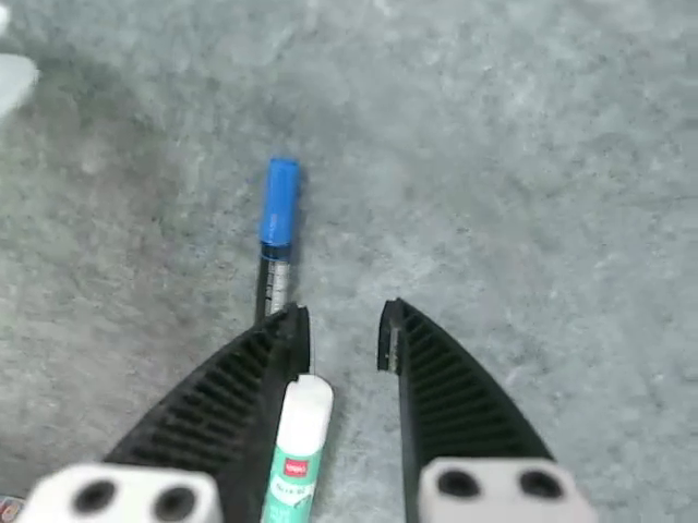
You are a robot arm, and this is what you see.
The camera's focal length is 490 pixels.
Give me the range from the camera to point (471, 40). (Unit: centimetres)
13.4 centimetres
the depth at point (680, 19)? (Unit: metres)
0.129 metres
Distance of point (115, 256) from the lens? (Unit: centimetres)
16.8 centimetres
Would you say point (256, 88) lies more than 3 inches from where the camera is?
yes
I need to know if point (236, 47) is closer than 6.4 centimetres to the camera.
no
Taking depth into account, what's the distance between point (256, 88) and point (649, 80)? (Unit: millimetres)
109 millimetres
